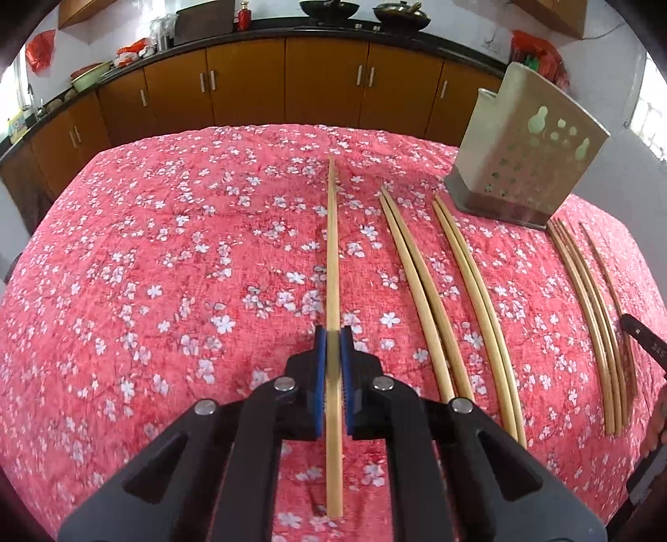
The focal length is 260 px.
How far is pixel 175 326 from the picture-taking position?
0.122 m

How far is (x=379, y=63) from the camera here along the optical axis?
0.881 metres

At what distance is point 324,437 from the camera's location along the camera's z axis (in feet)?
0.326

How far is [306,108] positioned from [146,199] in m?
1.158

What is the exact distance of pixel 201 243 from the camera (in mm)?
158

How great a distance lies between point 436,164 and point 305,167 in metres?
0.145

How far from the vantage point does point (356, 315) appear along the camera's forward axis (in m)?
0.138

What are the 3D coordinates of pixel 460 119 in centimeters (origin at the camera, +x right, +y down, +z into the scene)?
(70.1, -83.9, 109.7)

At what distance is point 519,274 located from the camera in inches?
6.56

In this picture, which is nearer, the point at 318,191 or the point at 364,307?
the point at 364,307

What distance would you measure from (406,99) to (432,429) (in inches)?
54.06

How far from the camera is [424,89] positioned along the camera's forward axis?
3.204ft

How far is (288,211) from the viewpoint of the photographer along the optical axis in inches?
7.17

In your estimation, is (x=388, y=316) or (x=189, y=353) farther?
(x=388, y=316)

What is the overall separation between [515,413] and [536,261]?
145 mm

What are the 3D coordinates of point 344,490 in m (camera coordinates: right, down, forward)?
(0.005, 0.098, 0.084)

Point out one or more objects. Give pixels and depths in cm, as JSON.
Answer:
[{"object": "perforated holder", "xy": [530, 167], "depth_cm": 15.4}, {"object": "floral cloth", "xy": [167, 250], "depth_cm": 15.2}]
